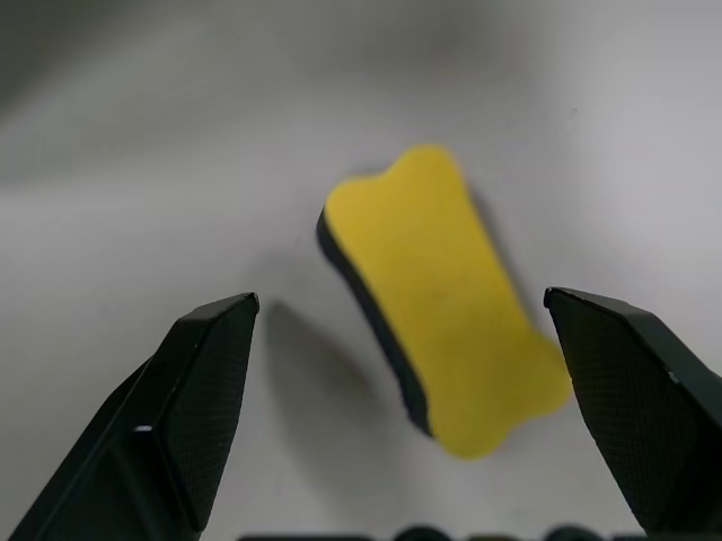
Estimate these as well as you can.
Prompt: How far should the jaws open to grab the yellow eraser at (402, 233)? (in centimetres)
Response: 3.4 centimetres

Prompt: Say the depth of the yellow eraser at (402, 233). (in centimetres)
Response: 10.2 centimetres

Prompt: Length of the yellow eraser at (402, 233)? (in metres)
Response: 0.066 metres

